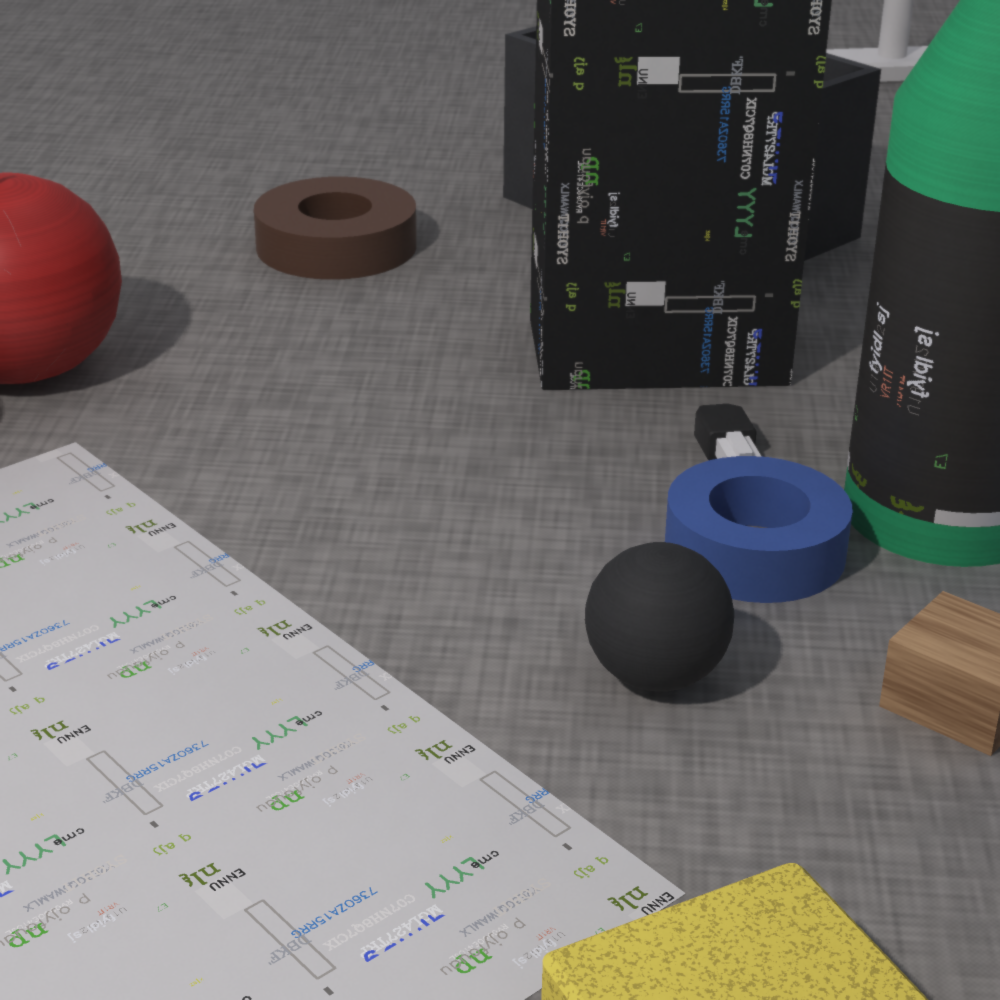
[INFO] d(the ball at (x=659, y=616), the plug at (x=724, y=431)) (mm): 149
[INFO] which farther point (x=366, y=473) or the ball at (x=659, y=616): point (x=366, y=473)
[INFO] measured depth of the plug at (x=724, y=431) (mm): 622
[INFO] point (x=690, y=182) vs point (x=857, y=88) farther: point (x=857, y=88)
